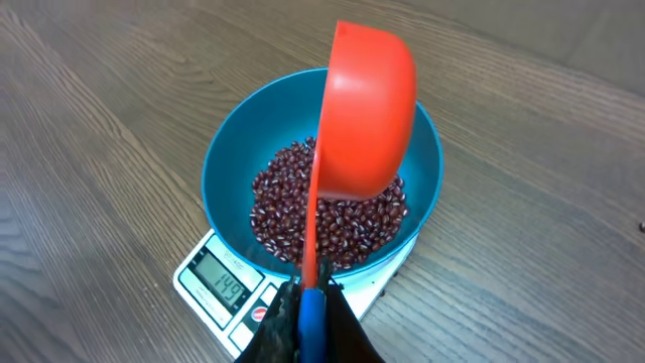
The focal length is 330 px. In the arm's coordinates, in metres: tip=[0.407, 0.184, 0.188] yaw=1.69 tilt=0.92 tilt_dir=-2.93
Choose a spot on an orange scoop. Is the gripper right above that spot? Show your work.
Orange scoop: at (370, 86)
Where the gripper would land: (349, 334)
Error right in the picture ≈ 0.018 m
Error up in the picture ≈ 0.061 m
Picture right, in the arm's axes = (cos(yaw), sin(yaw)) = (cos(1.69), sin(1.69)) = (-0.119, 0.993)
Picture up, in the arm's axes = (-sin(yaw), cos(yaw)) = (-0.993, -0.119)
Move = error right * picture right + error up * picture up = 0.018 * (-0.119, 0.993) + 0.061 * (-0.993, -0.119) = (-0.063, 0.011) m
New position = tip + move = (0.407, 0.184) + (-0.063, 0.011) = (0.344, 0.195) m
Length of the move = sqrt((-0.063)^2 + 0.011^2) = 0.064 m
Lined up (within 0.02 m)? 0.064 >= 0.02, so no
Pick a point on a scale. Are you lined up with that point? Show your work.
Scale: at (225, 288)
Where the gripper would land: (349, 334)
Error right in the picture ≈ -0.106 m
Error up in the picture ≈ 0.036 m
Picture right, in the arm's axes = (cos(yaw), sin(yaw)) = (cos(1.69), sin(1.69)) = (-0.119, 0.993)
Picture up, in the arm's axes = (-sin(yaw), cos(yaw)) = (-0.993, -0.119)
Move = error right * picture right + error up * picture up = -0.106 * (-0.119, 0.993) + 0.036 * (-0.993, -0.119) = (-0.023, -0.110) m
New position = tip + move = (0.407, 0.184) + (-0.023, -0.110) = (0.384, 0.074) m
Length of the move = sqrt((-0.023)^2 + (-0.110)^2) = 0.112 m
Lined up (within 0.02 m)? 0.112 >= 0.02, so no
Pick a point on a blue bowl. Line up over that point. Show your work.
Blue bowl: at (272, 120)
Where the gripper would land: (349, 334)
Error right in the picture ≈ -0.059 m
Error up in the picture ≈ 0.167 m
Picture right, in the arm's axes = (cos(yaw), sin(yaw)) = (cos(1.69), sin(1.69)) = (-0.119, 0.993)
Picture up, in the arm's axes = (-sin(yaw), cos(yaw)) = (-0.993, -0.119)
Move = error right * picture right + error up * picture up = -0.059 * (-0.119, 0.993) + 0.167 * (-0.993, -0.119) = (-0.159, -0.078) m
New position = tip + move = (0.407, 0.184) + (-0.159, -0.078) = (0.248, 0.106) m
Length of the move = sqrt((-0.159)^2 + (-0.078)^2) = 0.177 m
Lined up to begin with (within 0.02 m)? 0.177 >= 0.02, so no
